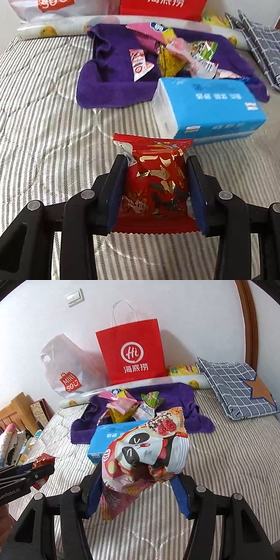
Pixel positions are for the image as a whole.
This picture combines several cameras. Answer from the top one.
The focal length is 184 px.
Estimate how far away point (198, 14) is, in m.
0.453
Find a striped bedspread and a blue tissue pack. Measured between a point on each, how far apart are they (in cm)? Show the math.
Striped bedspread: at (28, 125), depth ≈ 21.8 cm
Blue tissue pack: at (208, 108), depth ≈ 22.5 cm
Offset across the image ≈ 25.3 cm
Depth offset = 22.5 − 21.8 = 0.7 cm
Distance = √(offset across the image² + depth offset²) = √(25.3² + 0.7²) = 25.3 cm
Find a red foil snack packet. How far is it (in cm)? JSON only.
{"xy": [154, 187], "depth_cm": 9.6}
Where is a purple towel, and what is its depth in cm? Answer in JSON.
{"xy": [109, 83], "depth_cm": 24.7}
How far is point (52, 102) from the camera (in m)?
0.253
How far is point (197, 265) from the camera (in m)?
0.150
